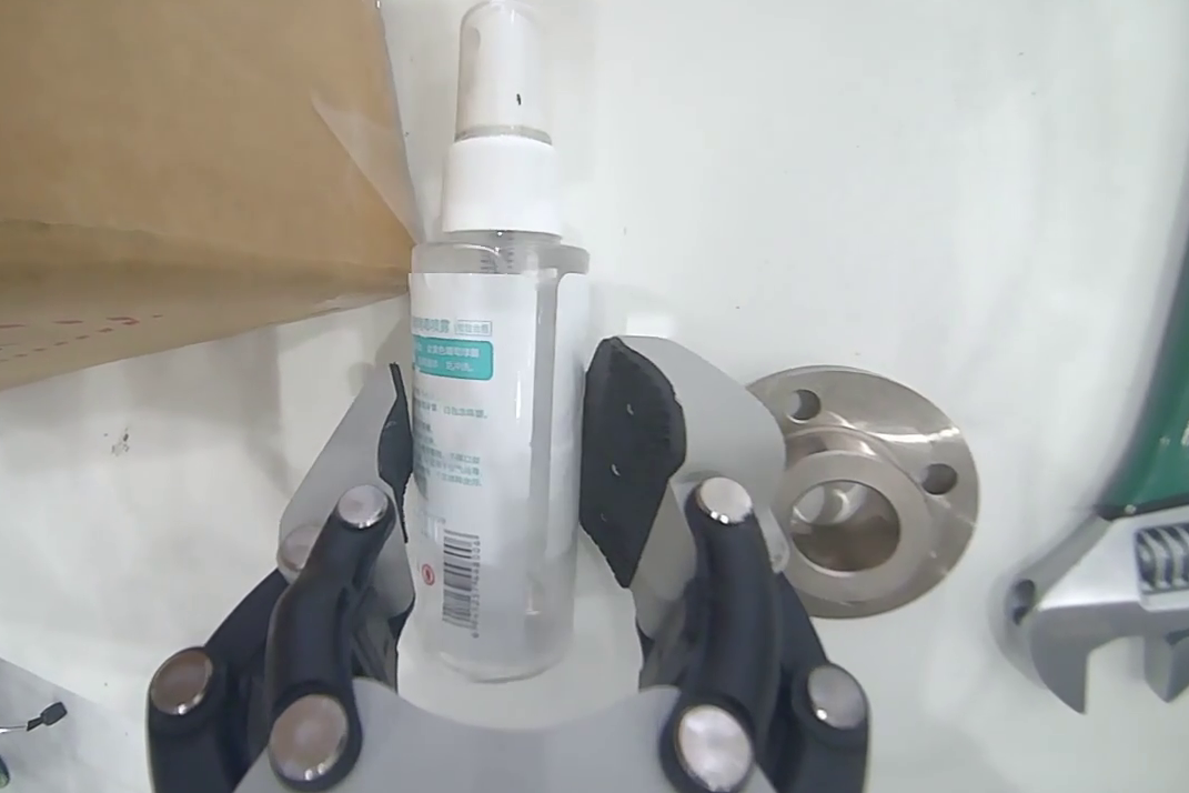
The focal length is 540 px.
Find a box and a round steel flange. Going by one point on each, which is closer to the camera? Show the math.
Box: at (106, 139), depth ≈ 7.0 cm
Round steel flange: at (876, 505), depth ≈ 9.8 cm
Depths: 7.0 < 9.8
Closer to the camera: box
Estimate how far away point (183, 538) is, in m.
0.203
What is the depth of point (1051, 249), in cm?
9.5
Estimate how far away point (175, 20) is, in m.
0.080
